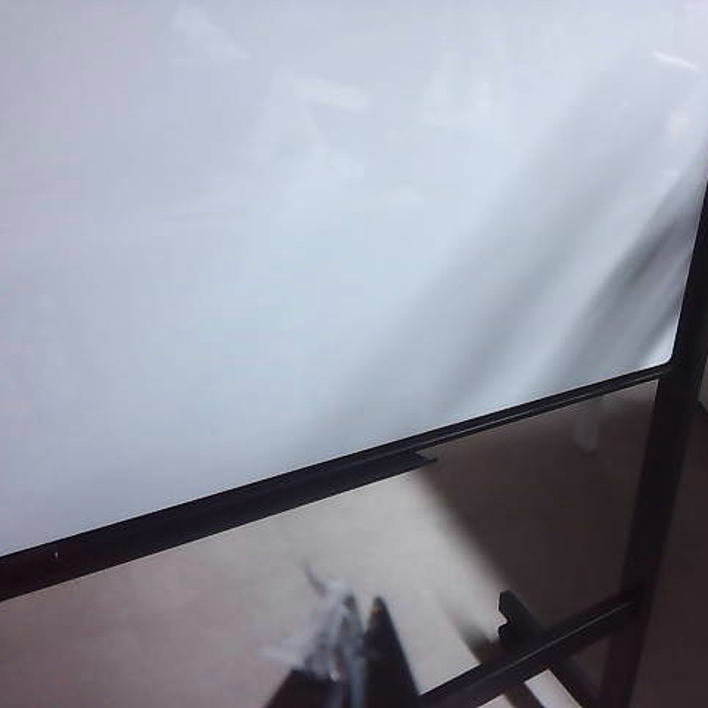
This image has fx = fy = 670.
Operator: Compared with the jaws, is the whiteboard located at (x=261, y=239) on the left or the right? Tell me briefly.
Robot: Easy: left.
Operator: Given the gripper's current pointing direction, how far ahead of the fingertips is the whiteboard located at (x=261, y=239)? Tell me briefly.
Robot: About 34.5 centimeters.
